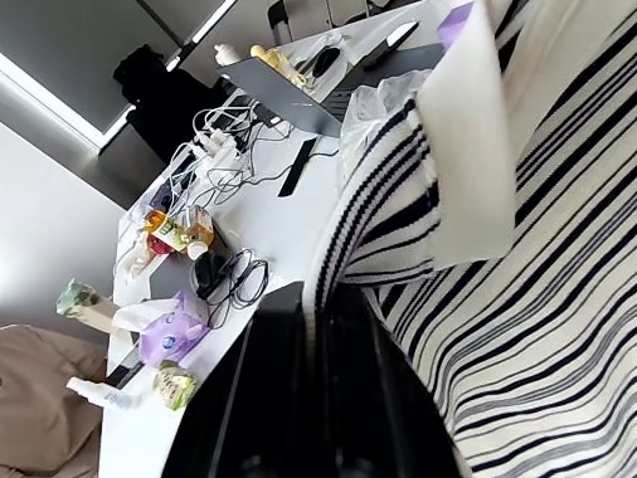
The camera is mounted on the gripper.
Query: At what distance from the camera does pixel column 438, row 83 appear?
1) 17.0 cm 2) 8.1 cm
Result: 2)
Query: Pixel column 118, row 347 is it farther from camera than pixel column 497, row 242?
1) Yes 2) No
Result: 1)
Query: Please tell me the depth of pixel column 175, row 349 as seen from the camera.
1) 31.5 cm 2) 65.4 cm
Result: 2)
Query: which one is more distant pixel column 390, row 380 or pixel column 237, row 238
1) pixel column 237, row 238 2) pixel column 390, row 380
Result: 1)
Query: camera to pixel column 417, row 383 distance pls
1) 4.0 cm 2) 6.2 cm
Result: 2)
Query: If you stretched a string from pixel column 118, row 347 straight to pixel column 390, row 380, how long would it be?
1) 95.9 cm 2) 49.3 cm 3) 186.4 cm
Result: 1)
